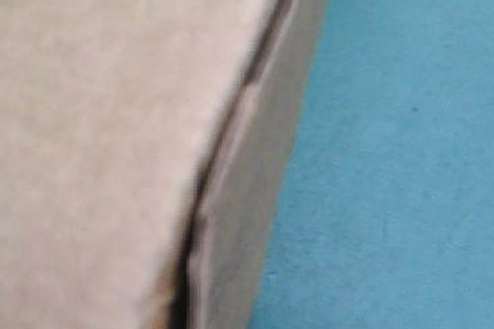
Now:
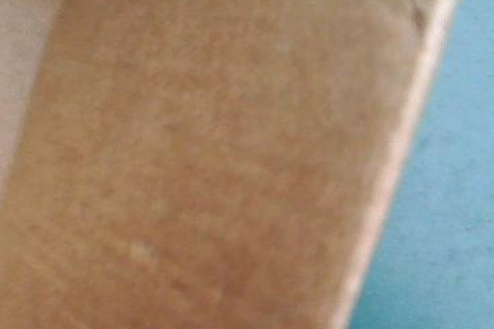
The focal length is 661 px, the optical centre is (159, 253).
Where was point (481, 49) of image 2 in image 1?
out of view
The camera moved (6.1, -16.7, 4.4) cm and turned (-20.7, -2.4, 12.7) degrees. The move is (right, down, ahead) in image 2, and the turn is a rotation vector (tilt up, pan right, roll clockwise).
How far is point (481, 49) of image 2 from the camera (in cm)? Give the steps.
Same point in image 1: out of view, so can't triangulate
Depth: about 17.2 cm
